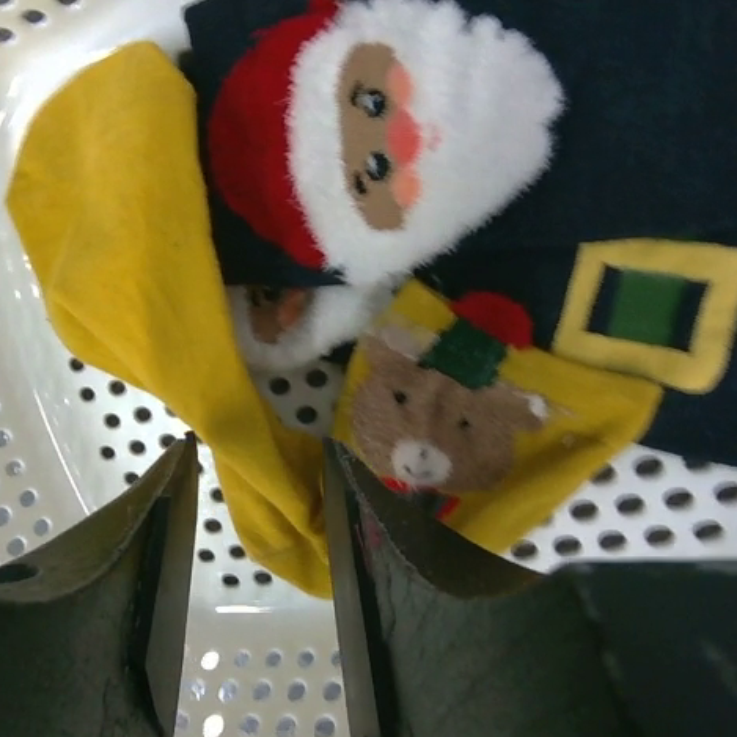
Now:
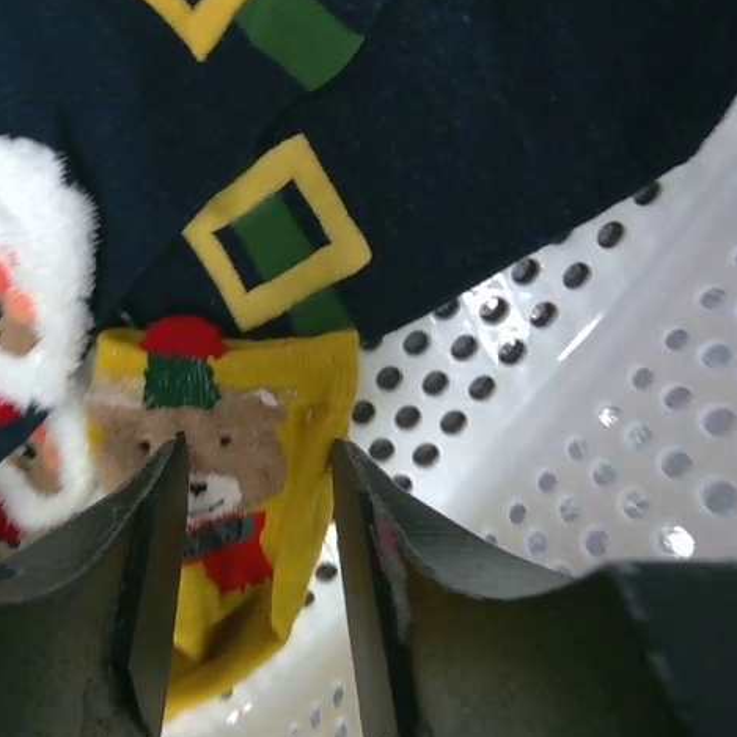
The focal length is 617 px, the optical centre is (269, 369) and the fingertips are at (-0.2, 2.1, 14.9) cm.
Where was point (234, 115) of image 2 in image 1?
[721, 195]
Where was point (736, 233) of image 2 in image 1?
out of view
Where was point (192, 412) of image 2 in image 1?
[454, 385]
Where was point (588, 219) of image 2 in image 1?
out of view
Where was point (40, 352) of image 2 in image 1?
[387, 237]
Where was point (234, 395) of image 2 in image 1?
[506, 388]
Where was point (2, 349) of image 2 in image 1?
[357, 206]
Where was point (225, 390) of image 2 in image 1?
[500, 380]
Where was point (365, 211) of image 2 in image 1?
out of view
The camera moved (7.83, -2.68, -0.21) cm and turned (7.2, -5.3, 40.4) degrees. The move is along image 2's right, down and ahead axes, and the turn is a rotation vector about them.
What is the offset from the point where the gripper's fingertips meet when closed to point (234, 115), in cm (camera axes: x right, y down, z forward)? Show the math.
Same point in image 1: (721, 195)
Lens distortion: small
With the camera's turn undone = (721, 195) rotated by (-7.2, 5.3, -40.4) degrees = (579, -5)
Disparity in x = 579 - 234 = 345 px
Pixels from centre = 579 - 269 = 310 px
Depth = (focal length × move right - pixels from centre × move ahead) / disparity = (617 × 7.83 - 310 × (-0.21)) / 345 = (4831.11 - (-65.1)) / 345 = 4896.21 / 345 = 14.2 cm
Right of the camera = (x - centre x) × depth / focal length = (234 - 269) × 14.2 / 617 = -0.8 cm
Down from the camera = (y - centre y) × depth / focal length = (115 - 369) × 14.2 / 617 = -5.8 cm
Offset = (right, down, depth) - fingertips = (-0.8, -5.8, 14.2) - (-0.2, 2.1, 14.9) = (-0.6, -7.9, -0.7) cm
Would the fingertips close on that exact spot? no
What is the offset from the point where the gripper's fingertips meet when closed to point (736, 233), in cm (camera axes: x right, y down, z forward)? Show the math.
Same point in image 1: out of view, so can't triangulate
Depth ≈ 13.1 cm
Right of the camera ≈ 10.1 cm
Down from the camera ≈ -2.9 cm
Offset = (right, down, depth) - fingertips = (10.1, -2.9, 13.1) - (-0.2, 2.1, 14.9) = (10.3, -5.0, -1.8) cm
Would the fingertips close on that exact spot? no
